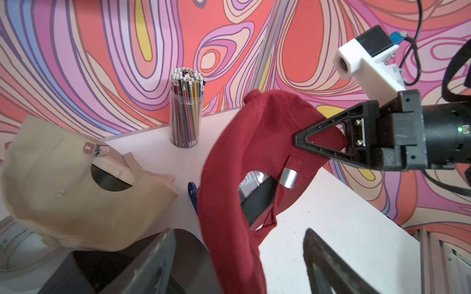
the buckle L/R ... right
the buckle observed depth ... 0.189 meters
